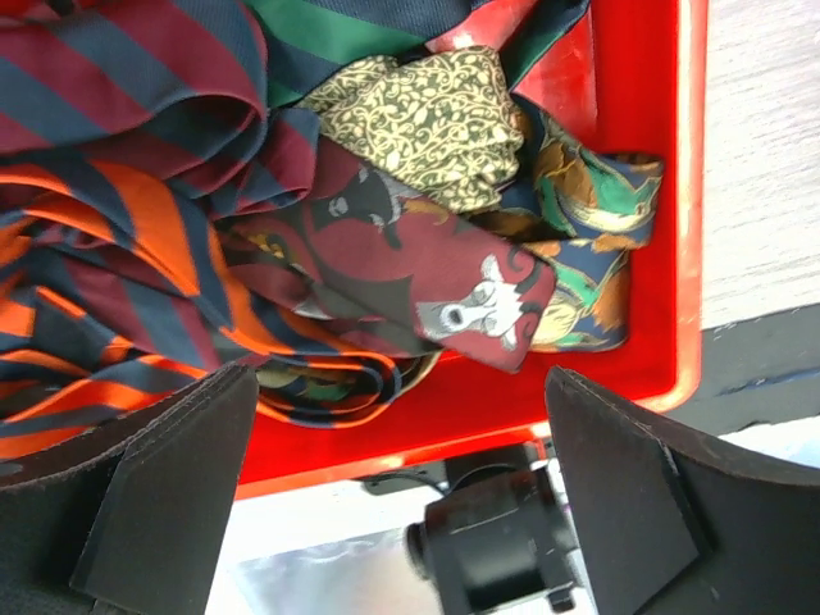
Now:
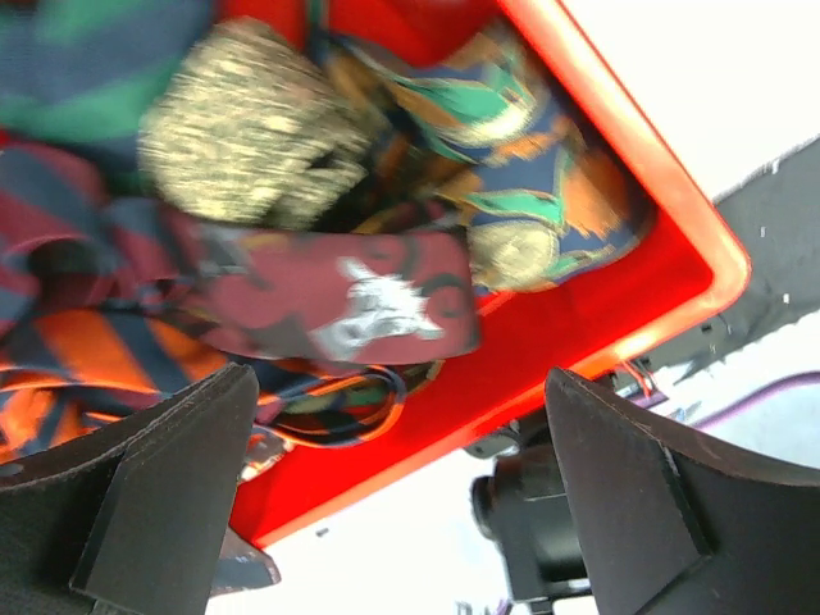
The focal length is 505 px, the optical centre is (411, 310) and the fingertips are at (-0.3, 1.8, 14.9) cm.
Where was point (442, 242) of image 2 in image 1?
[550, 279]
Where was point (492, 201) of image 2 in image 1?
[557, 271]
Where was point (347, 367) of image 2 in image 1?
[412, 346]
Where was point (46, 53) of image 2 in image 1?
out of view
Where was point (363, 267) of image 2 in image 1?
[497, 268]
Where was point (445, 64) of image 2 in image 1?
[628, 162]
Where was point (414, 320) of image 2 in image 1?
[507, 328]
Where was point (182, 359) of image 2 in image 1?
[219, 274]
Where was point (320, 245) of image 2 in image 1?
[475, 235]
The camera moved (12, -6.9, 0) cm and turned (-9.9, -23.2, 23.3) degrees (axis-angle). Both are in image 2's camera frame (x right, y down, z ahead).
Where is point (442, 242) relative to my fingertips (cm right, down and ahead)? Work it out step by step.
Same point in image 1: (550, 279)
Lens distortion: small
With the camera's turn undone = (550, 279) rotated by (9.9, 23.2, -23.3) degrees = (766, 57)
Shift in x = 766 - 442 = 324 px
Pixels from centre = 766 - 411 = 355 px
Depth = (focal length · move right - pixels from centre · move ahead) / shift = (505 · 12 - 355 · 0) / 324 = (6060 - 0) / 324 = 6060 / 324 = 18.7 cm
Right of the camera = (x - centre x) · depth / focal length = (442 - 411) · 18.7 / 505 = 1.1 cm
Down from the camera = (y - centre y) · depth / focal length = (242 - 310) · 18.7 / 505 = -2.5 cm
From the fingertips = (right, down, depth) - fingertips = (1.1, -2.5, 18.7) - (-0.3, 1.8, 14.9) = (1.4, -4.3, 3.8) cm
Would the fingertips close on that exact spot? no
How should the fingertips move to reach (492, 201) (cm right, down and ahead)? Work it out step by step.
Same point in image 1: (557, 271)
Lens distortion: small
With the camera's turn undone = (557, 271) rotated by (9.9, 23.2, -23.3) degrees = (772, 42)
Shift in x = 772 - 492 = 280 px
Pixels from centre = 772 - 411 = 361 px
Depth = (focal length · move right - pixels from centre · move ahead) / shift = (505 · 12 - 361 · 0) / 280 = (6060 - 0) / 280 = 6060 / 280 = 21.6 cm
Right of the camera = (x - centre x) · depth / focal length = (492 - 411) · 21.6 / 505 = 3.5 cm
Down from the camera = (y - centre y) · depth / focal length = (201 - 310) · 21.6 / 505 = -4.7 cm
From the fingertips = (right, down, depth) - fingertips = (3.5, -4.7, 21.6) - (-0.3, 1.8, 14.9) = (3.8, -6.5, 6.7) cm
Would the fingertips close on that exact spot? no
